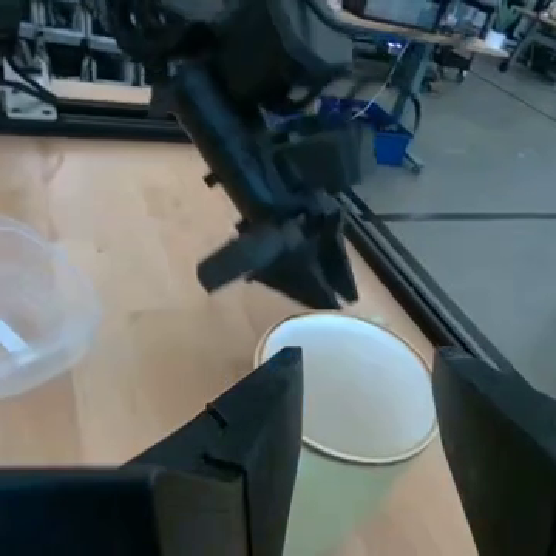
<question>Say how the jaws should travel, in their own frame, to arrive at the white mug. Use inches.</question>
<answer>right 0.5; down 3.2; forward 3.7</answer>
<question>Distance the end effector must still advance to draw even with the white strip? Use inches. Digits only.</question>
<answer>8.3</answer>
<question>What lateral offset separates the white strip from the gripper's fingertips? Use inches.</question>
<answer>left 9.0</answer>
